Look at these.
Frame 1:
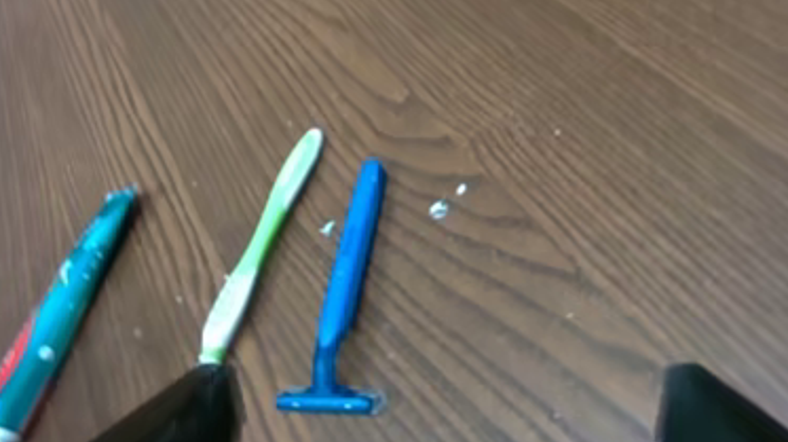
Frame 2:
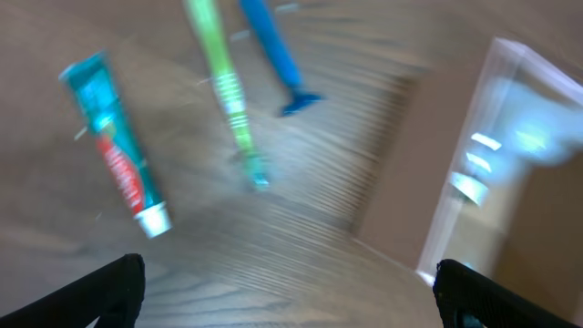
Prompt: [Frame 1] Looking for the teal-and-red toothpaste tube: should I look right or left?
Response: Left.

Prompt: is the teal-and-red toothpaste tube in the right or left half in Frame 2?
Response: Left.

